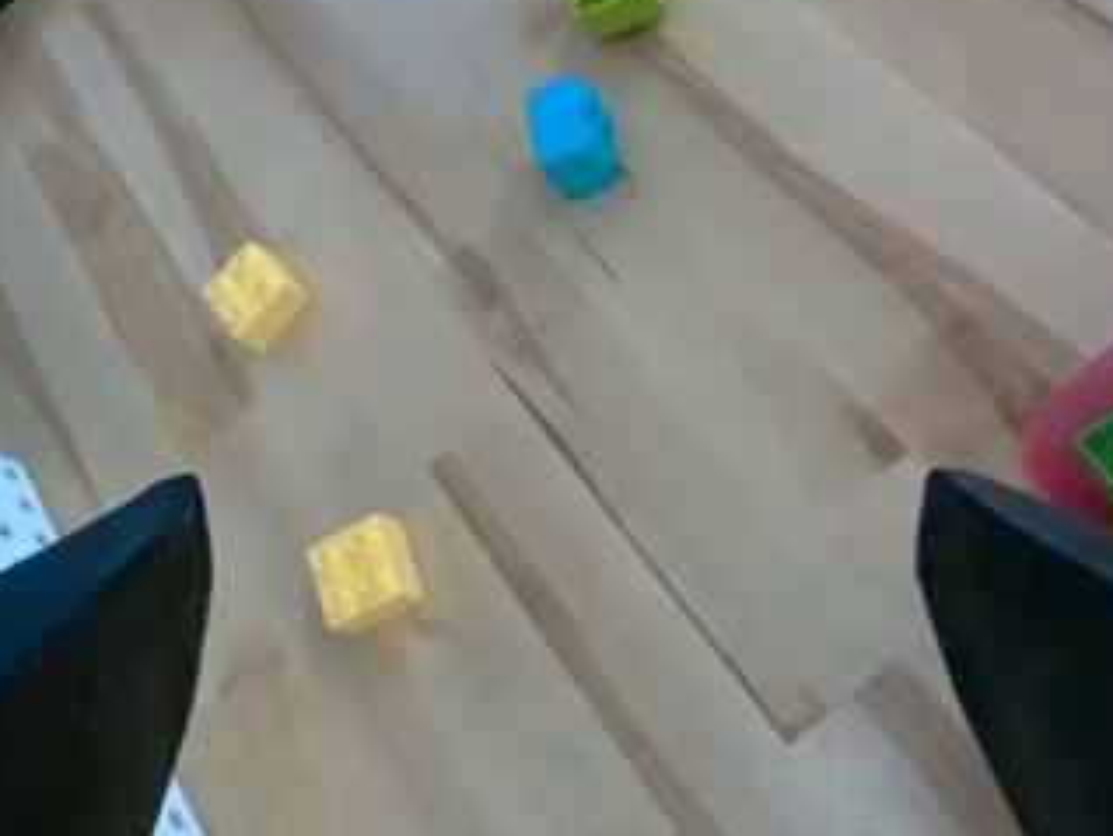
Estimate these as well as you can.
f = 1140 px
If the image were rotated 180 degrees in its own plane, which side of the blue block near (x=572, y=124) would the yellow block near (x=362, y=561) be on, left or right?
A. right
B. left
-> A
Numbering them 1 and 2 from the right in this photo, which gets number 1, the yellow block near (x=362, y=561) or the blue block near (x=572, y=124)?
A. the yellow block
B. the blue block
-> B
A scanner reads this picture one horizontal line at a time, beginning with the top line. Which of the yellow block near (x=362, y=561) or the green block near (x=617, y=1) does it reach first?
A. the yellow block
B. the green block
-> B
